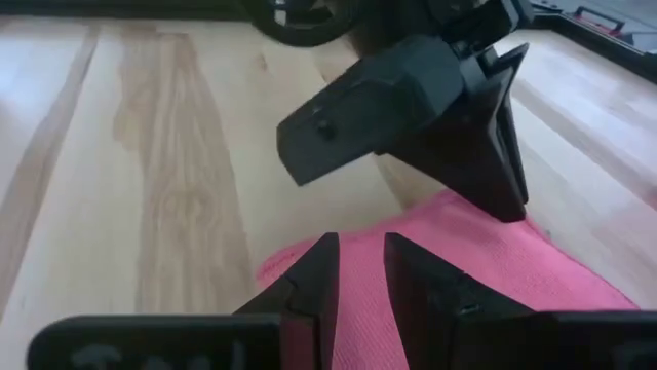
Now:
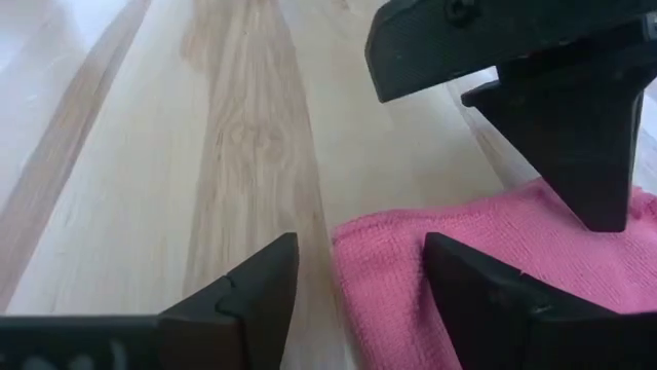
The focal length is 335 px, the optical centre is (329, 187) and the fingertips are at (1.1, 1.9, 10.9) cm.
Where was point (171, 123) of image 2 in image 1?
[111, 203]
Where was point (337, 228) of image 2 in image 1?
[261, 265]
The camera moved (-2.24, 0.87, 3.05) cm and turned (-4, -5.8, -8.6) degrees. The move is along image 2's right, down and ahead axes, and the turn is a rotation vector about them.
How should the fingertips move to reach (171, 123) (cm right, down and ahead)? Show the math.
Match in image 1: (111, 203)
Lens distortion: small
With the camera's turn undone = (111, 203) rotated by (4, 5.8, 8.6) degrees = (158, 151)
Parallax in y = 151 - 123 = 28 px
Pixels from centre = 151 - 187 = -36 px
Depth = (focal length * move down - pixels from centre * move ahead) / parallax = (335 * 0.87 - (-36) * 3.05) / 28 = (291.45 - (-109.8)) / 28 = 401.25 / 28 = 14.3 cm
Right of the camera = (x - centre x) * depth / focal length = (171 - 329) * 14.3 / 335 = -6.7 cm
Down from the camera = (y - centre y) * depth / focal length = (123 - 187) * 14.3 / 335 = -2.7 cm
From the fingertips = (right, down, depth) - fingertips = (-6.7, -2.7, 14.3) - (1.1, 1.9, 10.9) = (-7.8, -4.6, 3.4) cm
Would the fingertips close on that exact spot? no
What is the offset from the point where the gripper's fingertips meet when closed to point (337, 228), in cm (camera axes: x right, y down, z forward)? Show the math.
Match in image 1: (261, 265)
Lens distortion: small
With the camera's turn undone = (261, 265) rotated by (4, 5.8, 8.6) degrees = (287, 232)
Parallax in x = 287 - 337 = -50 px
Pixels from centre = 287 - 329 = -42 px
Depth = (focal length * move right - pixels from centre * move ahead) / parallax = (335 * (-2.24) - (-42) * 3.05) / (-50) = (-750.4 - (-128.1)) / (-50) = -622.3 / (-50) = 12.4 cm
Right of the camera = (x - centre x) * depth / focal length = (337 - 329) * 12.4 / 335 = 0.3 cm
Down from the camera = (y - centre y) * depth / focal length = (228 - 187) * 12.4 / 335 = 1.5 cm
From the fingertips = (right, down, depth) - fingertips = (0.3, 1.5, 12.4) - (1.1, 1.9, 10.9) = (-0.8, -0.4, 1.5) cm
Would the fingertips close on that exact spot? maybe
